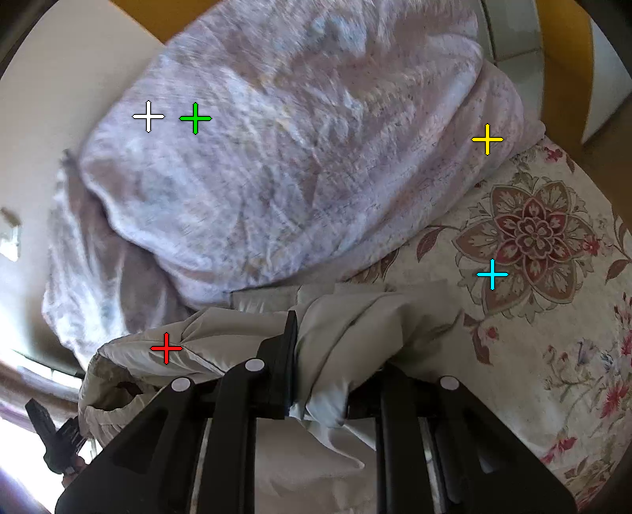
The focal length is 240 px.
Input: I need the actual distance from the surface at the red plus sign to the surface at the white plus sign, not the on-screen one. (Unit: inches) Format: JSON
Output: {"value_in": 6.9}
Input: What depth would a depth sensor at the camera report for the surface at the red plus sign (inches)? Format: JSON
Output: {"value_in": 5.2}
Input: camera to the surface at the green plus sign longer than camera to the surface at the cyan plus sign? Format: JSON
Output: {"value": false}
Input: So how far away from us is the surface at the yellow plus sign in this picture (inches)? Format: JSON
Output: {"value_in": 6.7}
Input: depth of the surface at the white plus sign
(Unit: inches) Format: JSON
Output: {"value_in": 5.3}
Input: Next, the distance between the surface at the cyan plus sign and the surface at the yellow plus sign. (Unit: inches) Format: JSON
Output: {"value_in": 5.1}
